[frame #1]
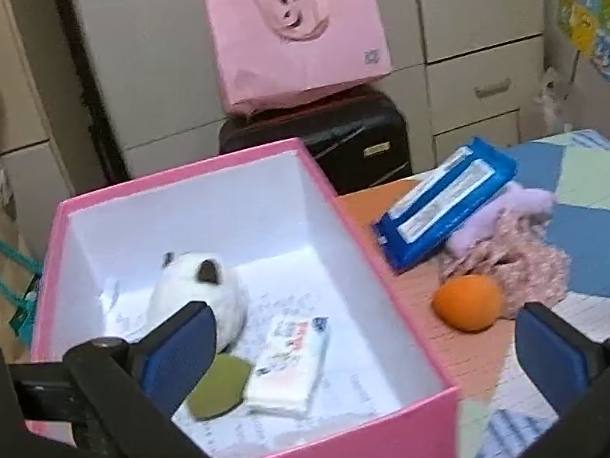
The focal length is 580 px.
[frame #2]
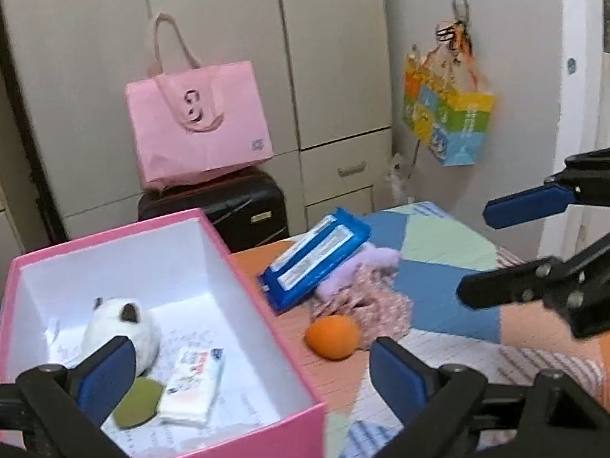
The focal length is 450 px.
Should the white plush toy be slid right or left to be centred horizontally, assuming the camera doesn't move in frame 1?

right

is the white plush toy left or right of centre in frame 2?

left

